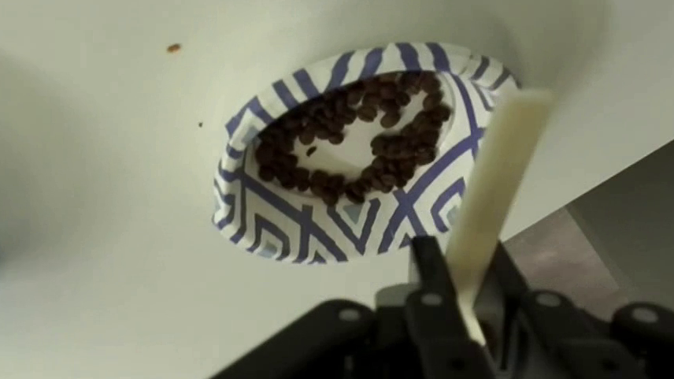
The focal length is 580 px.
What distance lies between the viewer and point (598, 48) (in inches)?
10.59

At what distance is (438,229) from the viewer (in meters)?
0.311

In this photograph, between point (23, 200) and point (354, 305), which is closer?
point (354, 305)

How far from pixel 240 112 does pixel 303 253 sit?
118 millimetres

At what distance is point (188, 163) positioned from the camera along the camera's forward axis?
27.6 centimetres

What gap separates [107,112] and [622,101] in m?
0.255

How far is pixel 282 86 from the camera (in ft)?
0.681

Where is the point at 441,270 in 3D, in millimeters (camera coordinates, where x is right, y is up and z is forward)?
(26, -20, 144)

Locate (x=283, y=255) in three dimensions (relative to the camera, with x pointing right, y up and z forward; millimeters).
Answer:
(-28, -35, 302)

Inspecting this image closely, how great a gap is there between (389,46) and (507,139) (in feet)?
0.276

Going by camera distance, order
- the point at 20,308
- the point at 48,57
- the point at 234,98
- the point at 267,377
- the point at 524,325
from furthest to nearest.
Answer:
the point at 20,308 > the point at 234,98 > the point at 48,57 > the point at 524,325 > the point at 267,377

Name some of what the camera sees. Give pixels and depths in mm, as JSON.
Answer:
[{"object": "pale spoon", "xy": [498, 181], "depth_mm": 140}]

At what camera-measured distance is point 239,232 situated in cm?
27.6

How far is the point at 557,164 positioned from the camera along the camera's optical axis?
34.6 centimetres

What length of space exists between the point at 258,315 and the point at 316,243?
14.7 centimetres

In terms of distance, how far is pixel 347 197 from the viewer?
1.048 ft

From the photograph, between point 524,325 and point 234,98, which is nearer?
point 524,325

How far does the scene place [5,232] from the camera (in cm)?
28.7
